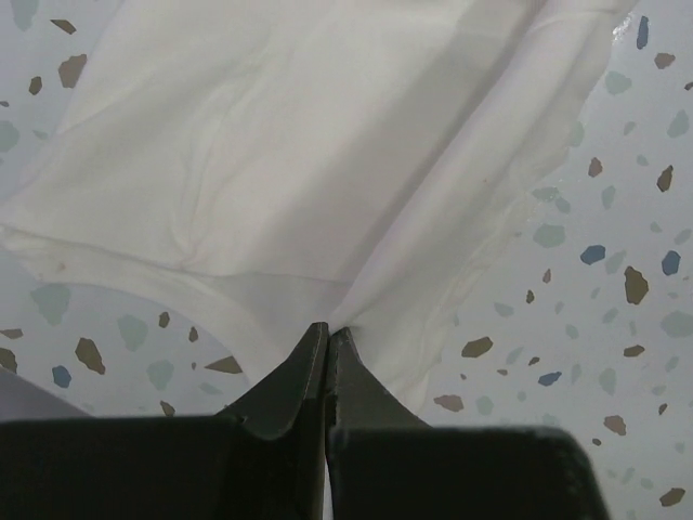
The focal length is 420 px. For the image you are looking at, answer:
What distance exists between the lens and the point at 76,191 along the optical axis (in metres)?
0.243

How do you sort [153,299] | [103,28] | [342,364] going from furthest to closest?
[153,299] → [103,28] → [342,364]

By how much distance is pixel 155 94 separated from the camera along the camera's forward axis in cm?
23.2

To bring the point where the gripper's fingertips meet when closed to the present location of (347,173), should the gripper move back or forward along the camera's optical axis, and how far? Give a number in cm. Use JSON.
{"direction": "forward", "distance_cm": 9.7}

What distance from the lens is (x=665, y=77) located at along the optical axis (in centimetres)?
23.7

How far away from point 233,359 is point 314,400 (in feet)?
0.670

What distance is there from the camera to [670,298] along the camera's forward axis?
270 millimetres

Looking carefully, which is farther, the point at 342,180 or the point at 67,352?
the point at 67,352

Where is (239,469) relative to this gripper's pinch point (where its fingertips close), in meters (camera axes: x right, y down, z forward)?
(-0.003, -0.005, -0.108)

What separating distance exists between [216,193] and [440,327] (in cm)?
15.7

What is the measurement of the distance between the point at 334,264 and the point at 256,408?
18.3 cm

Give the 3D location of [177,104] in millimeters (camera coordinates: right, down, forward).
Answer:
(-98, -89, 234)

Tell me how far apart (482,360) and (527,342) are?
3.2 cm

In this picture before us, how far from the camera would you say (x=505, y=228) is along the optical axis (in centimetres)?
25.4

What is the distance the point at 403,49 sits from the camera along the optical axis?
0.754ft

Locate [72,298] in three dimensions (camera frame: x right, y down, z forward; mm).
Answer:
(-175, 22, 259)

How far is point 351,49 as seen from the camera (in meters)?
0.229

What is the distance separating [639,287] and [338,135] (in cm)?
21.3

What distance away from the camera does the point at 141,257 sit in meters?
0.254

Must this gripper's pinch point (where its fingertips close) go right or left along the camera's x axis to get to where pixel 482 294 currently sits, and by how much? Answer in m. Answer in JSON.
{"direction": "right", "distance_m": 0.089}

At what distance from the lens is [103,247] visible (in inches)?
9.90

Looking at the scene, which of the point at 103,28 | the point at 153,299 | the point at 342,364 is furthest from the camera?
the point at 153,299

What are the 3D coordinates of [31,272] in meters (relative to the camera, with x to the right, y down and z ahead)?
(-0.196, 0.005, 0.254)

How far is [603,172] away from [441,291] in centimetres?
12.1

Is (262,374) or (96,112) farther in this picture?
(262,374)

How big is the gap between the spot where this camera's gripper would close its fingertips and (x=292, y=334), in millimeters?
126
